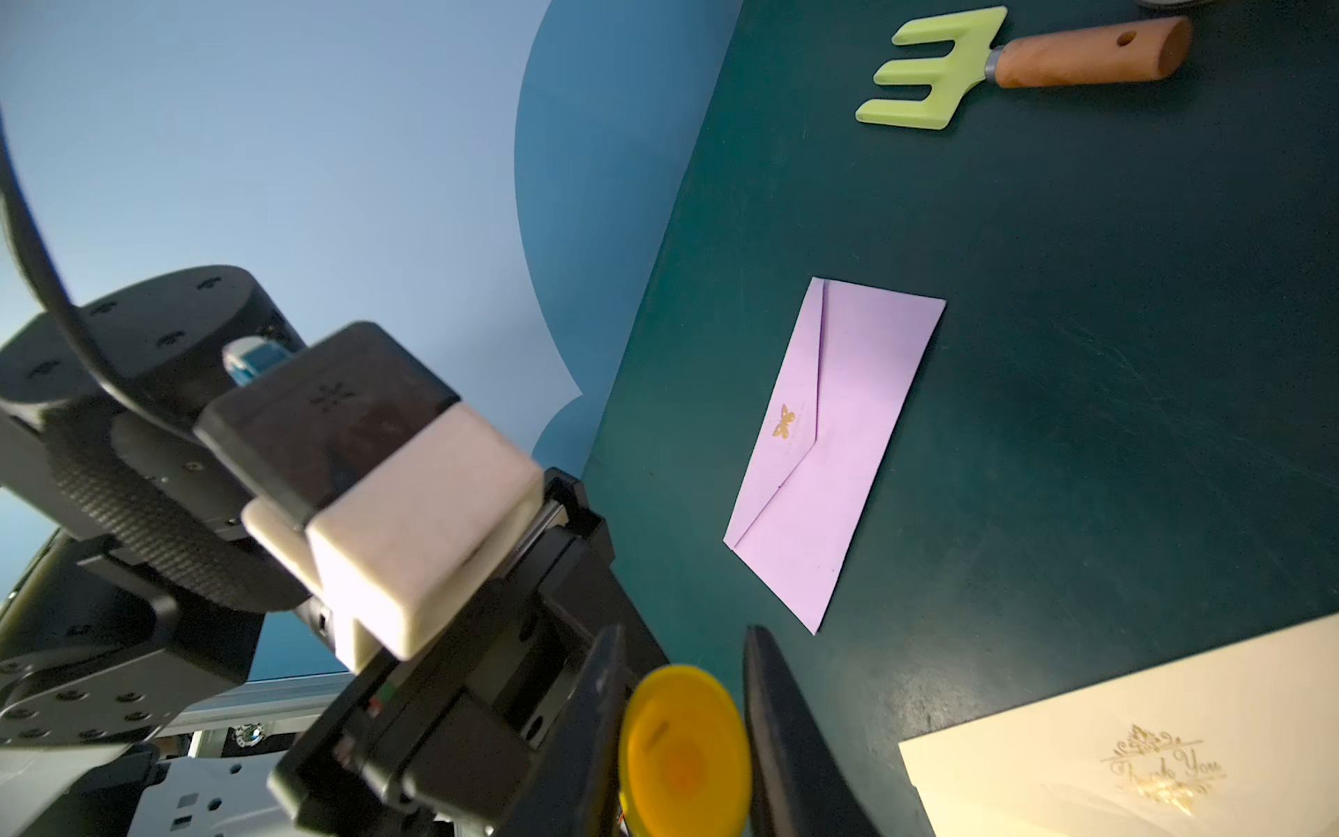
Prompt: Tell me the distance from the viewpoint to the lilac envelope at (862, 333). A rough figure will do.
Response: Around 0.33 metres

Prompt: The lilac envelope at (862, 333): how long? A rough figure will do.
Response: Around 0.22 metres

